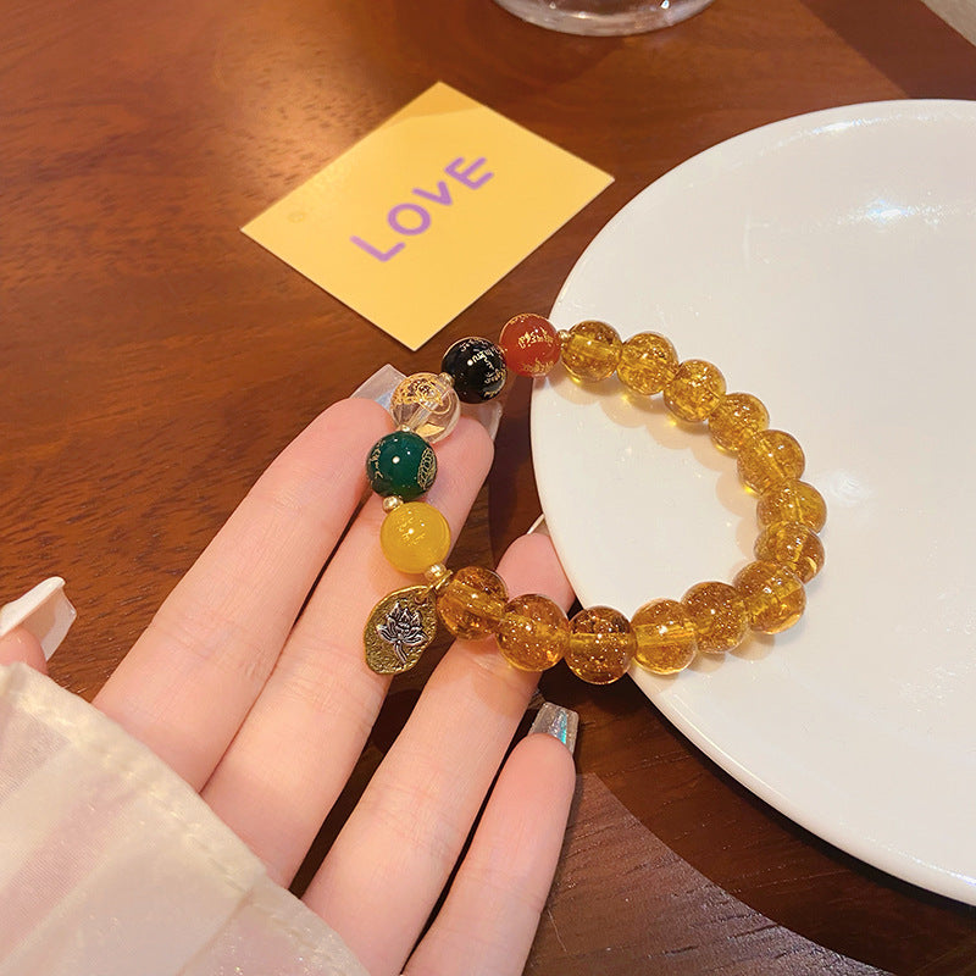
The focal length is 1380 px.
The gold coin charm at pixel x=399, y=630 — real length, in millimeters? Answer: 14 mm
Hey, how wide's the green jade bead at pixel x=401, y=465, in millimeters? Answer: 10 mm
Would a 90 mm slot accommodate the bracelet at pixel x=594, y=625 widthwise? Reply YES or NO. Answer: YES
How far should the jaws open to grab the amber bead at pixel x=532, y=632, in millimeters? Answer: 10 mm
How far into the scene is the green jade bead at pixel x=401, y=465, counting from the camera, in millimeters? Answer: 198 mm
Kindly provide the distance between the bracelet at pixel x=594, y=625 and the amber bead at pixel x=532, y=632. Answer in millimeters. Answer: 8 mm
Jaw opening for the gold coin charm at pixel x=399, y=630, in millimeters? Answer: 9 mm
